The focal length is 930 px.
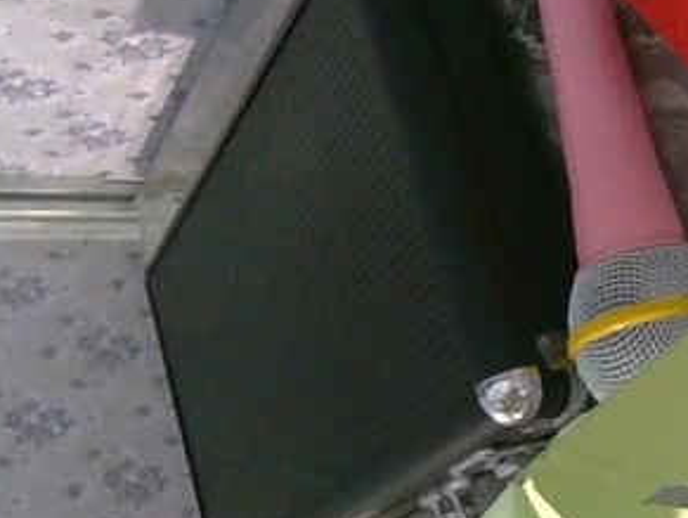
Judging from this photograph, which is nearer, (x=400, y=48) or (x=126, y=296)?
(x=400, y=48)

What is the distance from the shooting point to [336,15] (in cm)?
36.6

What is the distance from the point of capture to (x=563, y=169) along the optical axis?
0.348m

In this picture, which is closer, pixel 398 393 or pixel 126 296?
pixel 398 393

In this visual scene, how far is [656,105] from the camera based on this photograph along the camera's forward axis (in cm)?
31.2

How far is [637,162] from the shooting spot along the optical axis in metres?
0.289

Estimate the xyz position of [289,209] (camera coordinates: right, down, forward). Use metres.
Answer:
(-0.022, -0.020, 0.409)

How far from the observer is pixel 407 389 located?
0.333 m

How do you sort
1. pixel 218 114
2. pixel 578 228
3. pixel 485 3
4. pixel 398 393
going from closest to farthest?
pixel 578 228 → pixel 398 393 → pixel 485 3 → pixel 218 114

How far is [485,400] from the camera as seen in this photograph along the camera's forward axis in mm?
292

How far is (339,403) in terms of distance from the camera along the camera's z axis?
37.9cm

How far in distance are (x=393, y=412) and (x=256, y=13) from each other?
0.334 metres

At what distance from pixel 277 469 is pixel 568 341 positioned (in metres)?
0.195

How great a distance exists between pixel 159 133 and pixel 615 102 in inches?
20.80

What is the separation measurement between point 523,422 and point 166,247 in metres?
0.302

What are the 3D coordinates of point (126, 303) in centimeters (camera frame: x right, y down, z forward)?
(-18.4, 4.1, 82.6)

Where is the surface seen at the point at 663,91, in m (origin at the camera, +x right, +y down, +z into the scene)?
(0.108, -0.057, 0.310)

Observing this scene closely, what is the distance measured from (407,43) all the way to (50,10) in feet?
1.213

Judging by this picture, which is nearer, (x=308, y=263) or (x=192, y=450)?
(x=308, y=263)

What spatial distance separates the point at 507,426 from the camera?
0.296m

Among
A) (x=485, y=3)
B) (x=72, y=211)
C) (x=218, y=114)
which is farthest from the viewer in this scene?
(x=72, y=211)

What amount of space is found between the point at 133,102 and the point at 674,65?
20.29 inches

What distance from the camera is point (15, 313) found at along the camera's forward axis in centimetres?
78.3
